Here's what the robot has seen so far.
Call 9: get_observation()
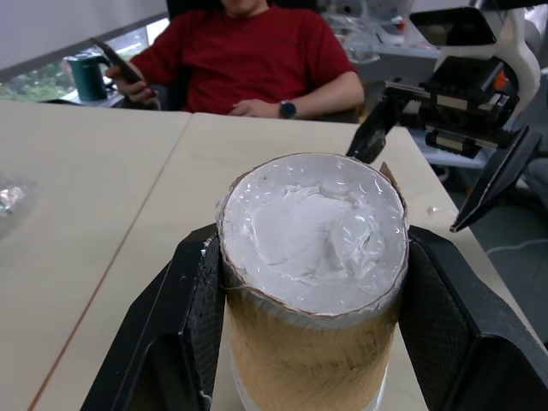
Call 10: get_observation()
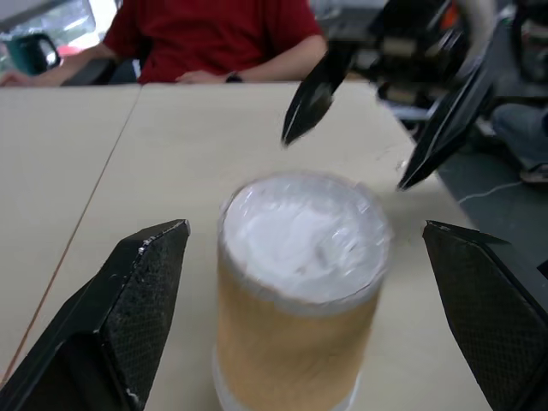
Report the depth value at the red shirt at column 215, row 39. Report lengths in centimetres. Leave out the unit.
82.0
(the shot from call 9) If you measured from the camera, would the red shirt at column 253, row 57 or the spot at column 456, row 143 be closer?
spot at column 456, row 143
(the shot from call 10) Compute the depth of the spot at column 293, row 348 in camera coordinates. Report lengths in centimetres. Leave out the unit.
10.8
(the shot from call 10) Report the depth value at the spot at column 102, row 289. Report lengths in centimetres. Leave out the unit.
6.3
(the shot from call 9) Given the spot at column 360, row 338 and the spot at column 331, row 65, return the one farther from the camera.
spot at column 331, row 65
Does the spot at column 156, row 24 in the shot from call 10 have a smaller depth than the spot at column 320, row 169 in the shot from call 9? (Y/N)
N
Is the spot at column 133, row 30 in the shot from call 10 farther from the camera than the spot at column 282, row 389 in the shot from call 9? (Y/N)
Y
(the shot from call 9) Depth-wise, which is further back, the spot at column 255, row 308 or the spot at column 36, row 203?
spot at column 36, row 203
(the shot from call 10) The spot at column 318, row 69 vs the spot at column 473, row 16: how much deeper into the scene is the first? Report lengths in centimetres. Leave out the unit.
3.4
